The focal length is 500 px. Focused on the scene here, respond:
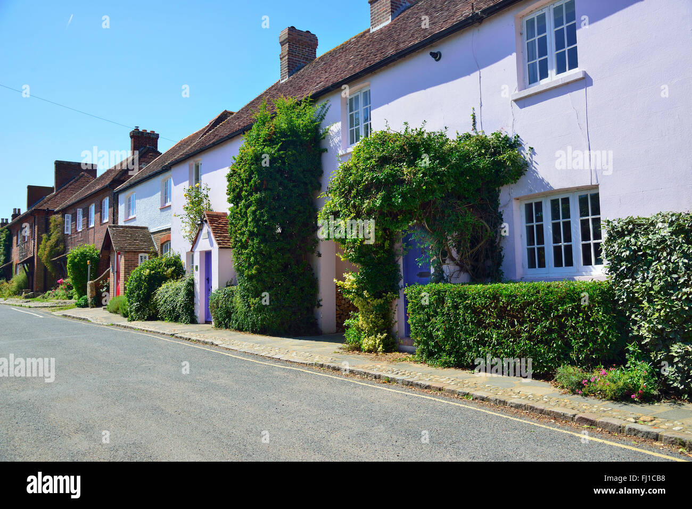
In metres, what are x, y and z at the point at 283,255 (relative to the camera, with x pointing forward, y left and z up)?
(13.43, 1.67, -0.01)

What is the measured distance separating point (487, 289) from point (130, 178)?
27.3 m

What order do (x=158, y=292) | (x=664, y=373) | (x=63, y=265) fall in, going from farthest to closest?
(x=63, y=265) → (x=158, y=292) → (x=664, y=373)

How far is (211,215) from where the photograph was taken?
55.7ft

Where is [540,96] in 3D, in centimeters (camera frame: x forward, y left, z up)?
(873, -336, 274)

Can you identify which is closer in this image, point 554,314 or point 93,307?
point 554,314

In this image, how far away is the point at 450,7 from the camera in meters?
11.5

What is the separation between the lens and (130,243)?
23734 mm

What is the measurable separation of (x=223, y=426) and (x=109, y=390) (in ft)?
8.94

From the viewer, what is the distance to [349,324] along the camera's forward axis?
11.1 m

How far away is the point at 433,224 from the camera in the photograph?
9.41 meters

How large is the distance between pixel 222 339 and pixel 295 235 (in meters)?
3.35

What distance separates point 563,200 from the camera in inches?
335

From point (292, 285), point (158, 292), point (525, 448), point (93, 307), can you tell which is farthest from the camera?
point (93, 307)

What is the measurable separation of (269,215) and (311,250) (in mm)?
1538

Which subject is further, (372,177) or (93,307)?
(93,307)

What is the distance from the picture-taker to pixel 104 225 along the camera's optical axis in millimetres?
31875

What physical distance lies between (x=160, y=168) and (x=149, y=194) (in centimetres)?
269

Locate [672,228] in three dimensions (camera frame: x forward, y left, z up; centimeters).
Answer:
(625, -405, 32)

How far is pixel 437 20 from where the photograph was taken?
37.6ft

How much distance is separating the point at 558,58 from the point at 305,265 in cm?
789
